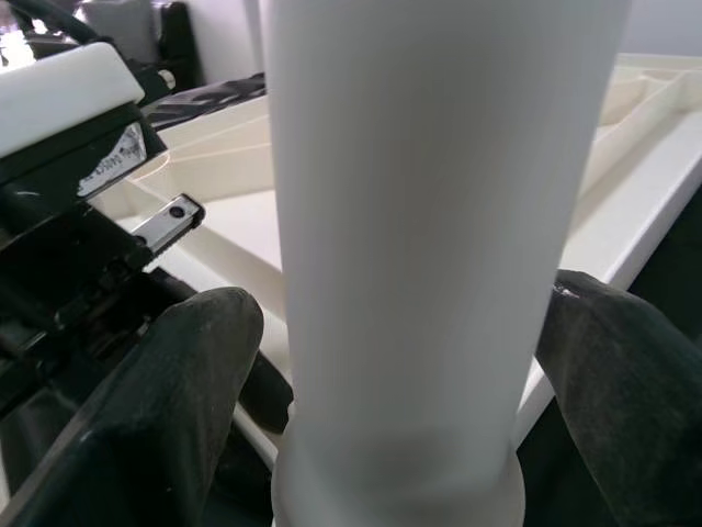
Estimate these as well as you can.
Depth to the surface at (14, 394), please. [m]
Answer: ~0.123 m
closer one? the leg at (417, 242) / the surface at (58, 168)
Answer: the leg at (417, 242)
between the surface at (24, 282) and the surface at (612, 376) which is further from camera
Answer: the surface at (24, 282)
in the picture how much farther away the surface at (237, 302) is than the surface at (346, 405)
[m]
Answer: ~0.020 m
i need the depth for the surface at (354, 479)
[m]
Answer: ~0.073 m
